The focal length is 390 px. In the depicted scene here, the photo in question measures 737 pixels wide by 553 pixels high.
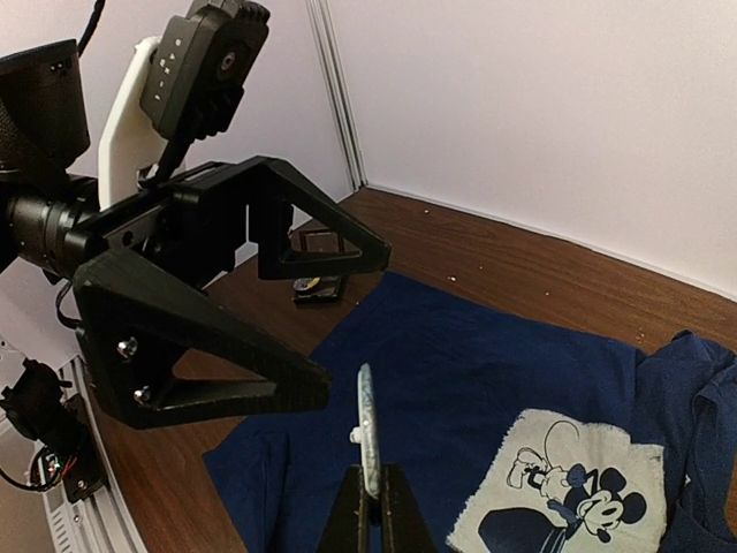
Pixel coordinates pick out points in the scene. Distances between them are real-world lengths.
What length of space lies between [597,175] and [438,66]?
32.3 cm

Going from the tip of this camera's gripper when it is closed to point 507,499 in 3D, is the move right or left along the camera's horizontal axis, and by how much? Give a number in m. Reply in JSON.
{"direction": "right", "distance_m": 0.117}

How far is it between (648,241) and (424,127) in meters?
0.45

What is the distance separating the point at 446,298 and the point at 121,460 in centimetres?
48.6

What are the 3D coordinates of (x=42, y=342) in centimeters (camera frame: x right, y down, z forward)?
(-59.2, 12.3, 51.4)

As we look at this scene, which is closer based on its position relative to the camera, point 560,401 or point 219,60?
point 219,60

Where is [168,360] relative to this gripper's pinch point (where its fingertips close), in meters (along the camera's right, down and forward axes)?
(-0.072, -0.025, 0.028)

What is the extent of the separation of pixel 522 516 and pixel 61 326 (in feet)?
2.43

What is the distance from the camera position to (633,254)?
0.53 metres

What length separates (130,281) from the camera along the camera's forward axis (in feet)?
0.31

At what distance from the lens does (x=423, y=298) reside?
0.53 meters

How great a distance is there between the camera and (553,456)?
1.040 feet

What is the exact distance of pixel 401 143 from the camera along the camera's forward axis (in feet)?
2.52

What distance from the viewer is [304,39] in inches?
27.71

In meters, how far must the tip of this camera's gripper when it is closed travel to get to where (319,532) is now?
0.28

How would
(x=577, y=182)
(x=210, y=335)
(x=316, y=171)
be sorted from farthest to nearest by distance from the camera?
(x=316, y=171) → (x=577, y=182) → (x=210, y=335)

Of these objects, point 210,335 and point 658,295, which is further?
point 658,295

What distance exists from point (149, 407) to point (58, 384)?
422mm

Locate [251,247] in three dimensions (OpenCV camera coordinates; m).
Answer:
(-0.232, -0.050, 0.715)

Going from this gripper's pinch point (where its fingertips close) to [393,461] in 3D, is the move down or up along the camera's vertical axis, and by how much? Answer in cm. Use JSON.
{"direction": "down", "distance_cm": 12.8}

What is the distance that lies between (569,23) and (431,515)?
2.000 ft

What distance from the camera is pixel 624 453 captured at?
0.936ft

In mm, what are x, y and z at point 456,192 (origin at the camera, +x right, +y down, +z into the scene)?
(160, -157, 740)

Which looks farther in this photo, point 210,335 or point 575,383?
point 575,383

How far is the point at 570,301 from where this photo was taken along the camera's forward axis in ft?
1.56

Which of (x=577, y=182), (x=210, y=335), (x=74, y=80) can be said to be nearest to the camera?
(x=210, y=335)

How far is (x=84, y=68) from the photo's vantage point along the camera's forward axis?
0.43 m
